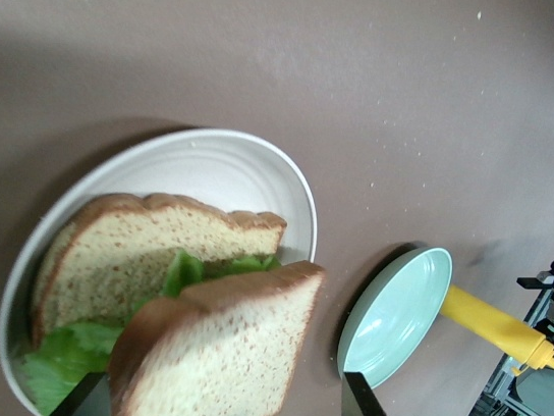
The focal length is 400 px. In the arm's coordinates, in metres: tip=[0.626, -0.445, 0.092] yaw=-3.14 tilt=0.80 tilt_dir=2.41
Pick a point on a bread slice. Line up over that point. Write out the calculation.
Bread slice: at (202, 364)
Going straight down, the gripper lands at: (198, 346)
Offset right in the image ≈ 0.000 m
Offset up in the image ≈ -0.011 m
Image right, in the arm's axes = (cos(yaw), sin(yaw)) = (cos(-3.14), sin(-3.14)) = (-1.000, -0.002)
Image up, in the arm's axes = (-sin(yaw), cos(yaw)) = (0.002, -1.000)
Move = offset right * image right + offset up * image up = 0.000 * (-1.000, -0.002) + (-0.011) * (0.002, -1.000) = (0.000, 0.011) m
Target = tip + move = (0.626, -0.445) + (0.000, 0.011) = (0.626, -0.434) m
Distance to move = sqrt(0.000^2 + 0.011^2) = 0.011 m
Lined up already (within 0.02 m)? 0.011 < 0.02, so yes
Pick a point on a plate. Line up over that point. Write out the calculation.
Plate: at (394, 312)
Going straight down, the gripper lands at: (198, 346)
Offset right in the image ≈ 0.299 m
Offset up in the image ≈ -0.215 m, after correcting for the viewing angle (in raw pixels, the point is above the landing spot)
Image right, in the arm's axes = (cos(yaw), sin(yaw)) = (cos(-3.14), sin(-3.14)) = (-1.000, -0.002)
Image up, in the arm's axes = (-sin(yaw), cos(yaw)) = (0.002, -1.000)
Move = offset right * image right + offset up * image up = 0.299 * (-1.000, -0.002) + (-0.215) * (0.002, -1.000) = (-0.299, 0.214) m
Target = tip + move = (0.626, -0.445) + (-0.299, 0.214) = (0.327, -0.231) m
Distance to move = sqrt((-0.299)^2 + 0.214^2) = 0.368 m
Lined up already (within 0.02 m)? 0.368 >= 0.02, so no
